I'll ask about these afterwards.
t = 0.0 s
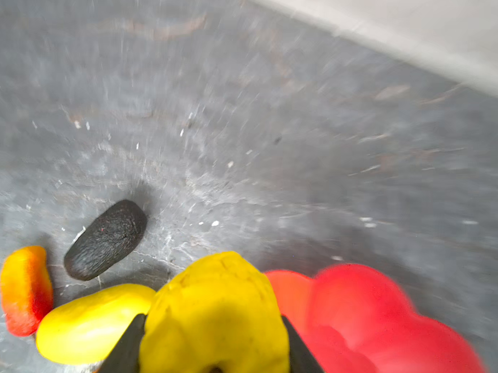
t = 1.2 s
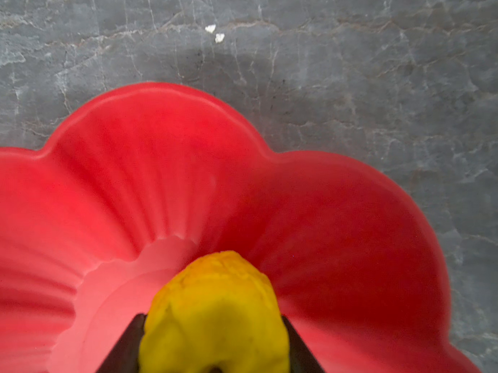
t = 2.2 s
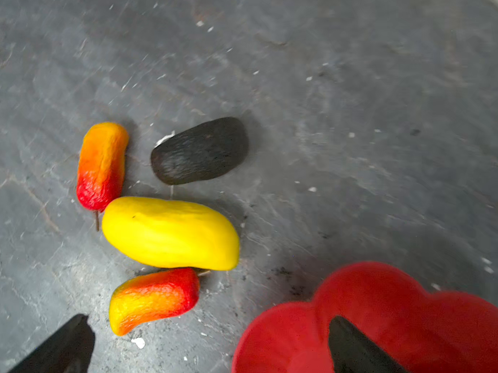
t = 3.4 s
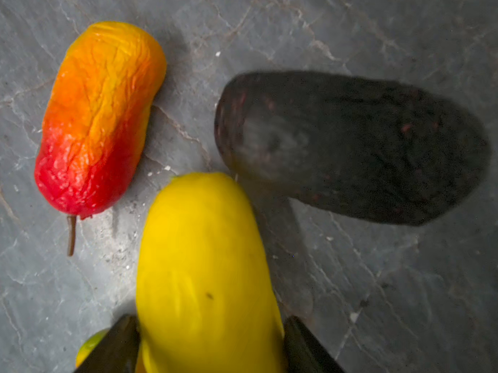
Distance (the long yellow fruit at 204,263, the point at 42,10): 15 centimeters
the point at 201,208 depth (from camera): 9 centimeters
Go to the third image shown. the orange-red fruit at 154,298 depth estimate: 19 centimeters
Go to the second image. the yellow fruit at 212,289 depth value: 7 centimeters
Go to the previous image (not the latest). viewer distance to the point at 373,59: 29 centimeters
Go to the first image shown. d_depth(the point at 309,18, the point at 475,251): 5 centimeters
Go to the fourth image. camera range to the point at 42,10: 12 centimeters
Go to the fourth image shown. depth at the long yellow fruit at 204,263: 8 centimeters
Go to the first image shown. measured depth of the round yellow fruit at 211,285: 7 centimeters
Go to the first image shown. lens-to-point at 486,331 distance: 28 centimeters
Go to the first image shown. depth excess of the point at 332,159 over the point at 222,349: 24 centimeters
